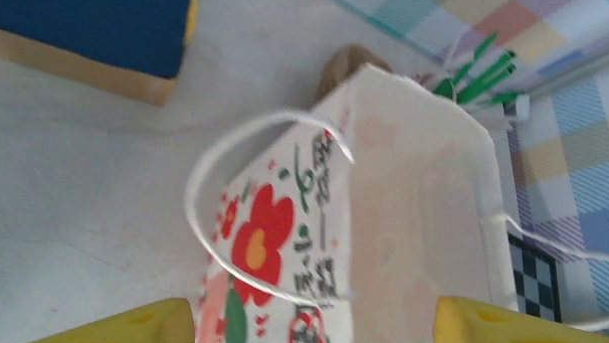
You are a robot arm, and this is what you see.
need to line the fingers up with the red flower at pixel <260, 237>, which way, left or right?
Answer: Left.
I need to know whether the bag handle at pixel <205, 165> is less than 290 millimeters from the hand's fingertips.
Answer: No.
